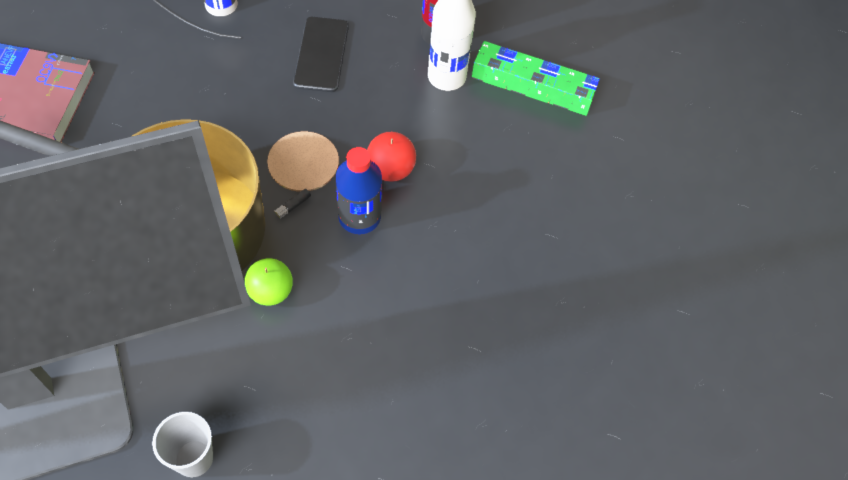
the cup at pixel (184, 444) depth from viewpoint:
108 centimeters
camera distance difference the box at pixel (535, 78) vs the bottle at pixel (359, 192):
19 centimeters
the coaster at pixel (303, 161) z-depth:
129 centimeters
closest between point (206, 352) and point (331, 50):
point (206, 352)
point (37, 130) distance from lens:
126 centimeters
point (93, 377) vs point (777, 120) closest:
point (93, 377)
